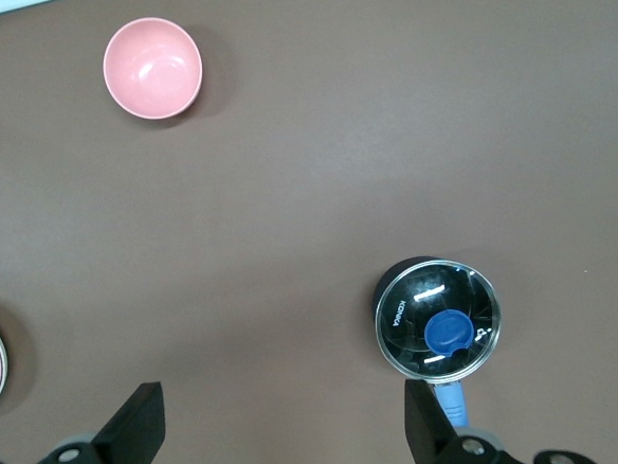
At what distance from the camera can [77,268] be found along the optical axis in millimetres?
637

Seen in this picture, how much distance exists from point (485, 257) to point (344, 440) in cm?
36.5

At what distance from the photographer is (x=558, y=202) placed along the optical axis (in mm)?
617

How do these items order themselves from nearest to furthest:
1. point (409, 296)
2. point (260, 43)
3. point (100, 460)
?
1. point (100, 460)
2. point (409, 296)
3. point (260, 43)

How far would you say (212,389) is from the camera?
64.6 cm

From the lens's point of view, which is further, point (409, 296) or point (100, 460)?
point (409, 296)

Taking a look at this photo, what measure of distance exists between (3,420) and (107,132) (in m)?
0.495

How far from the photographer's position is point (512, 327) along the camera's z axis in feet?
2.075

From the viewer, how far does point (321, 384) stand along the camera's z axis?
644 millimetres

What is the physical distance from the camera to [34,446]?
66.0 centimetres

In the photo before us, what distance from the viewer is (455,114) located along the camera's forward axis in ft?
2.001

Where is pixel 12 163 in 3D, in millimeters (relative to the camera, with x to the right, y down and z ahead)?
(-456, -105, 627)

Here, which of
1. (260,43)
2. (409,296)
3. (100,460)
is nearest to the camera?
(100,460)

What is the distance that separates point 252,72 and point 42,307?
1.611ft

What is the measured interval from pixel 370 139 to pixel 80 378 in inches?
23.32

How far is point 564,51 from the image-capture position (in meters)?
0.600

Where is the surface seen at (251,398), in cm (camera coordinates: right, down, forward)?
(-9.2, 26.6, 64.7)

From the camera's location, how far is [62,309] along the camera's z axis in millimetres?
642

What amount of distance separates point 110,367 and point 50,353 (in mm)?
99

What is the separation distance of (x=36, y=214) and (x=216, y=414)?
0.421m

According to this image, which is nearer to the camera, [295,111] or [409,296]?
[409,296]

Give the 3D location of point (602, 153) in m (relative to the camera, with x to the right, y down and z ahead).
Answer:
(0.442, -0.119, 0.610)
